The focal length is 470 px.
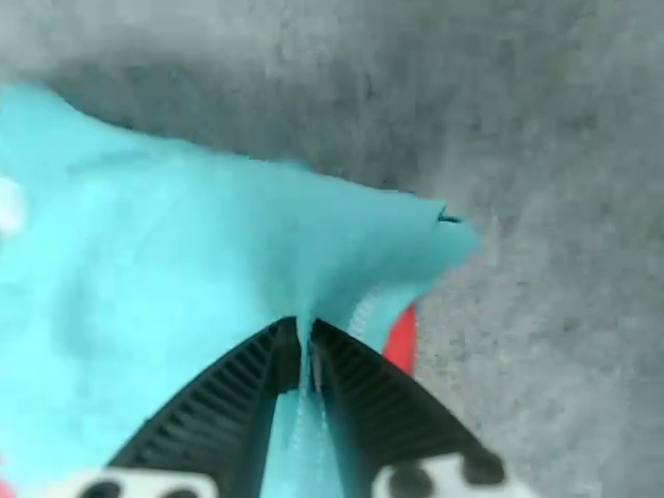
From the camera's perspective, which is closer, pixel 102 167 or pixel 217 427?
pixel 217 427

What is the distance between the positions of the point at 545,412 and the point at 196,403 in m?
0.169

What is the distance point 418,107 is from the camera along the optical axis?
176 millimetres

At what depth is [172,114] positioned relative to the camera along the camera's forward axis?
0.188 metres

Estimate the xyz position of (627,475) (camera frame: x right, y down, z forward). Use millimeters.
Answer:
(133, 101, 208)

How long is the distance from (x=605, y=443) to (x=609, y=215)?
0.336ft

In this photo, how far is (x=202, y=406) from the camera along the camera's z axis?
9.4 cm

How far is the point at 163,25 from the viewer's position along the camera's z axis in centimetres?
17.9

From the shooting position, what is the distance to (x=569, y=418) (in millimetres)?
205

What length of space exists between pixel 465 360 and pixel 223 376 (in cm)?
13.0

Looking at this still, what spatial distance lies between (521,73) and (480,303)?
0.296 feet

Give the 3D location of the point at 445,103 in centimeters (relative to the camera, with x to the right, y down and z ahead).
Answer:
(4.3, -5.5, 17.5)

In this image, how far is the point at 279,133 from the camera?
18.6cm

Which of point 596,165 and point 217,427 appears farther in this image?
point 596,165

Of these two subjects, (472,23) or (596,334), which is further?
(596,334)

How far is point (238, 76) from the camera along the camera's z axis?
0.181m

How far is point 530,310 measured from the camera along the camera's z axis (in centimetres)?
19.4
